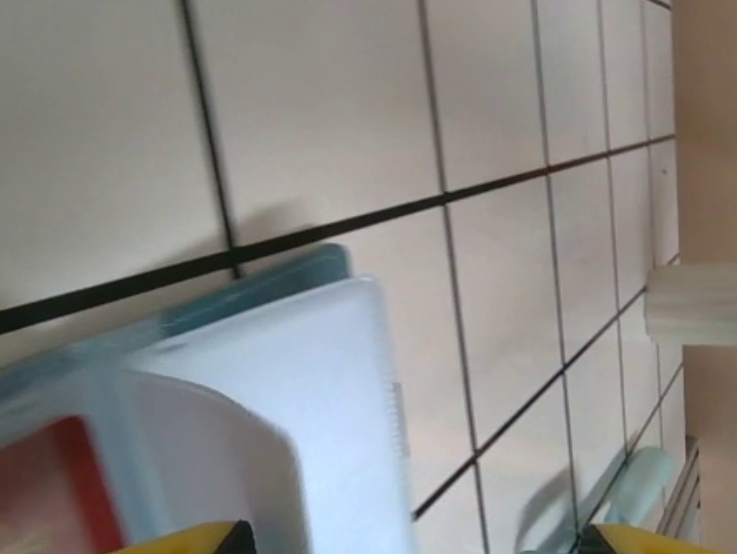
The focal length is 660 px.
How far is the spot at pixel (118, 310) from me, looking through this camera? The camera sees the spot at pixel (118, 310) at a depth of 0.131 m.
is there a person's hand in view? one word No
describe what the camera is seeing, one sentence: A tilted, slightly blurry view of a white tiled wall with dark grout, with several flat rounded-corner panels in white, teal, grey and red at lower left, a pale wooden piece at right, and yellow gripper tips at the bottom edge.
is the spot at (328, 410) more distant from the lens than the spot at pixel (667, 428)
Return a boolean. False
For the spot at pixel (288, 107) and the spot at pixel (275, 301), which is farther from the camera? Of the two, the spot at pixel (288, 107) and the spot at pixel (275, 301), the farther is the spot at pixel (288, 107).
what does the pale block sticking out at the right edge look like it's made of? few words Light-coloured wood
